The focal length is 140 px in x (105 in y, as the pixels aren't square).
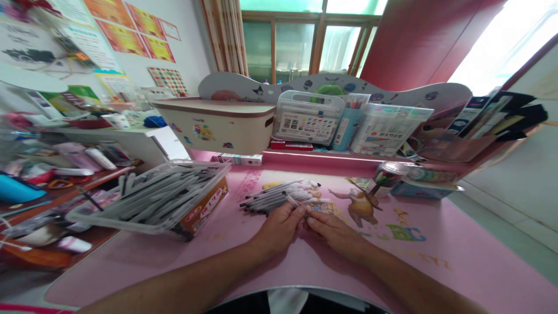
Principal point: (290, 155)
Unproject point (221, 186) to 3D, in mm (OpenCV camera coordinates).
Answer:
(-165, 99, 322)

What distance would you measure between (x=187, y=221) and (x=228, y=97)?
1.350ft

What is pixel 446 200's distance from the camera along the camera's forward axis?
412mm

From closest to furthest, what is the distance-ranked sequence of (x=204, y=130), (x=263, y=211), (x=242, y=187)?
(x=204, y=130), (x=263, y=211), (x=242, y=187)

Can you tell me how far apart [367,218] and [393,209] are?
0.303 feet

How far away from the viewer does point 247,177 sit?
459 mm

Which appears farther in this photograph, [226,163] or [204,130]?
[226,163]

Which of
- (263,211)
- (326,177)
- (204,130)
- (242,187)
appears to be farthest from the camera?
(326,177)

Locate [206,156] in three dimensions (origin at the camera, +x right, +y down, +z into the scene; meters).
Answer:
(-0.301, 0.008, 0.487)

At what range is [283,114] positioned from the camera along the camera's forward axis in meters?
0.344

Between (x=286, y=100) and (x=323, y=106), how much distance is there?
0.093 meters

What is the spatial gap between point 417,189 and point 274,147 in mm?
439

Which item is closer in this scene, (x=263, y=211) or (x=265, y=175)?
(x=263, y=211)

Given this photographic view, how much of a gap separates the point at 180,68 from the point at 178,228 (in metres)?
2.039

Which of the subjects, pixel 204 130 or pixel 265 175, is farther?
pixel 265 175

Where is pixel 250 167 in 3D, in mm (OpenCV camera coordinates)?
(-151, 64, 516)

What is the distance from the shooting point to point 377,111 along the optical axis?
11.39 inches

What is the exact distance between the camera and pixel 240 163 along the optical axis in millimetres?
523

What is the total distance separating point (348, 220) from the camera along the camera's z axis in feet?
1.078

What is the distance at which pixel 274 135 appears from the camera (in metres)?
0.377

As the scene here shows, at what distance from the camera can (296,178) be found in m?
0.461

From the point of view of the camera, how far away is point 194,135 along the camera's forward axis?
0.972 feet

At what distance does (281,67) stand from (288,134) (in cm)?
249.3
